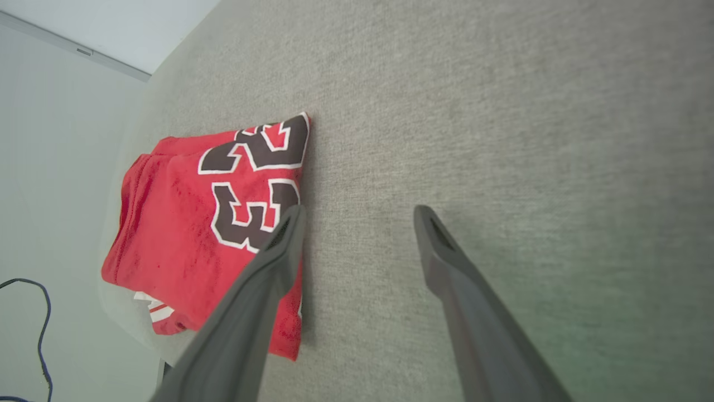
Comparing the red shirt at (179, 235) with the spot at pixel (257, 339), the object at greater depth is the red shirt at (179, 235).
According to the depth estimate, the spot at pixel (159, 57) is eight hundred eight millimetres from the camera.
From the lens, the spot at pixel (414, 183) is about one hundred twenty-eight millimetres away.
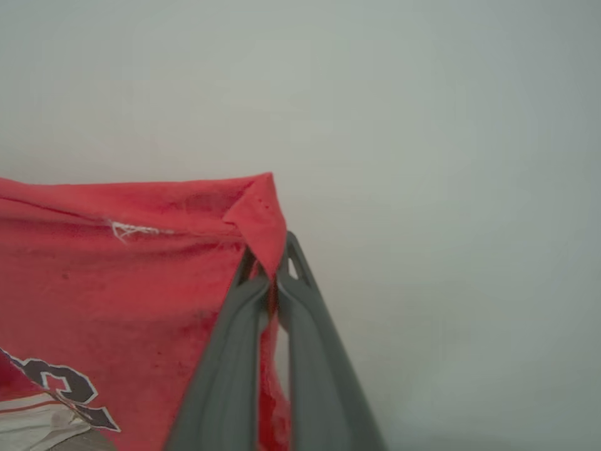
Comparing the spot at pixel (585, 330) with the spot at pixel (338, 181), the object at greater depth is the spot at pixel (585, 330).
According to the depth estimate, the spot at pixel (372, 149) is two hundred twenty-four millimetres from the camera.
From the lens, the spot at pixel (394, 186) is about two hundred thirty-four millimetres away.
